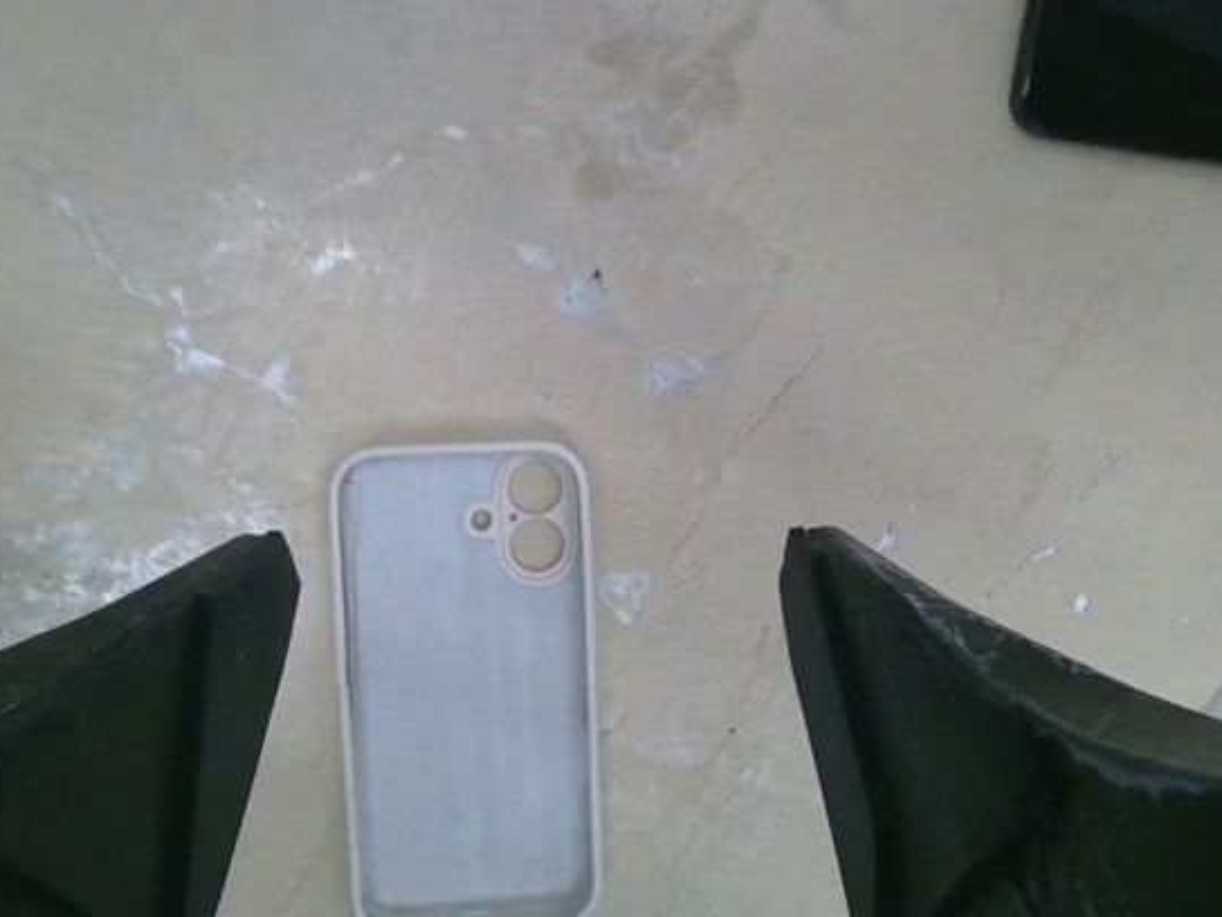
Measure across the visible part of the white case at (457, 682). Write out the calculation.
Physical size ≈ 7.7 cm
Edges: (340, 687), (593, 677)
Size in the image = √((593 − 340)² + (687 − 677)²) = 253 px
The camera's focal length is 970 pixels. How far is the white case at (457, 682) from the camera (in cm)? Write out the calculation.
Depth = focal length × physical size / size in the image = 970 × 7.7 / 253 = 29.5 cm
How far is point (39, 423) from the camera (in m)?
0.276
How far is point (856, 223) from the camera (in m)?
0.297
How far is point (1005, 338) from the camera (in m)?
0.305
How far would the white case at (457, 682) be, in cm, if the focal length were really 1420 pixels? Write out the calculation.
Depth = focal length × physical size / size in the image = 1420 × 7.7 / 253 = 43.2 cm
